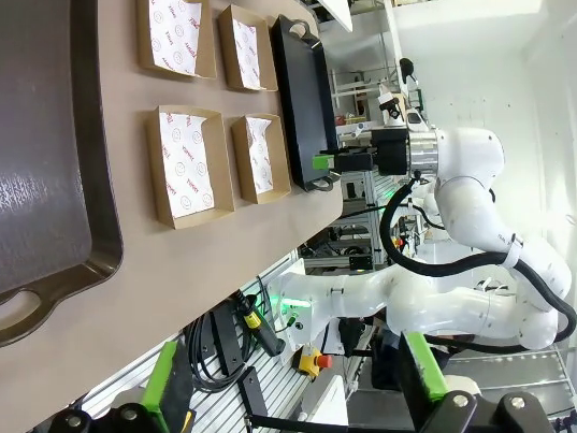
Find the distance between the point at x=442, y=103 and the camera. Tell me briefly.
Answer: Estimated at 4.31 m.
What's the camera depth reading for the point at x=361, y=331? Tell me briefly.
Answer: I'd estimate 2.54 m.
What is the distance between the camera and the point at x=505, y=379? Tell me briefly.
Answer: It's about 3.29 m away.
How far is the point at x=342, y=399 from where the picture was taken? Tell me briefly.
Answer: Roughly 1.25 m.
